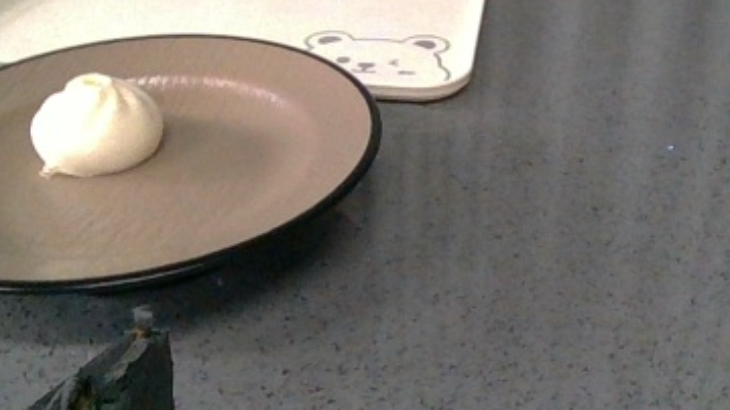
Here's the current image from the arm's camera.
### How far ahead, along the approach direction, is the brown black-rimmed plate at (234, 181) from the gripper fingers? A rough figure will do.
245 mm

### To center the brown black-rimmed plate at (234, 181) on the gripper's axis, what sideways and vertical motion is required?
93 mm left / 122 mm down

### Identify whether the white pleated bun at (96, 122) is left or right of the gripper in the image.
Left

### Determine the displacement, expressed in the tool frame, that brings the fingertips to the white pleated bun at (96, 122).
154 mm left / 94 mm down / 250 mm forward

